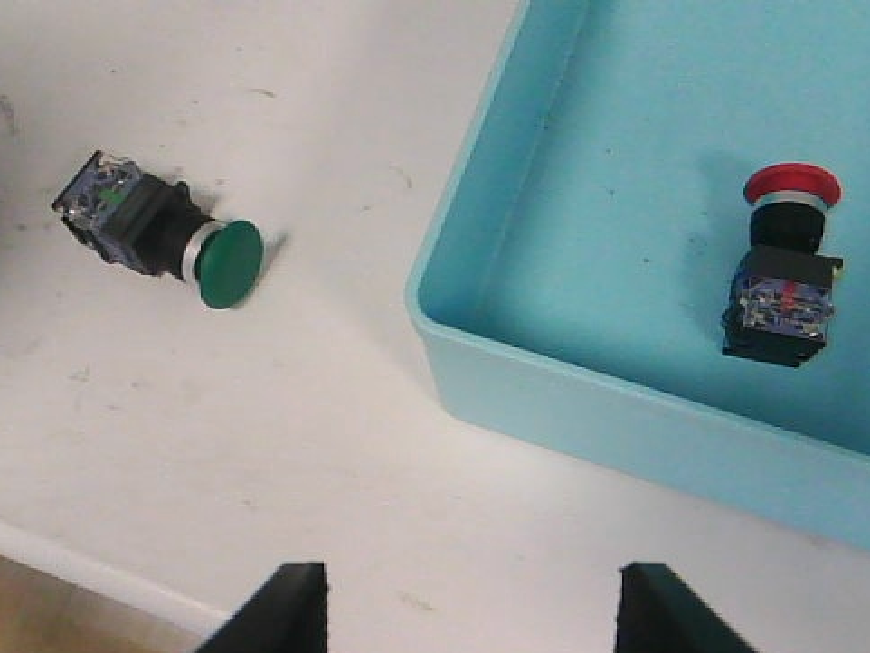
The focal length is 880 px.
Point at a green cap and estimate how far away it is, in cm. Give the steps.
Pixel: (228, 263)
Endpoints: (209, 304), (250, 223)
Apparent size = sqrt((250 - 209)^2 + (304 - 223)^2) = 91 px
Actual size ≈ 3.7 cm
Distance = focal length * actual size / apparent size = 880 * 3.7 / 91 = 35.8 cm
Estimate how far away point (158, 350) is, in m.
0.368
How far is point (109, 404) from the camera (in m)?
0.359
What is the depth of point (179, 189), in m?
0.364
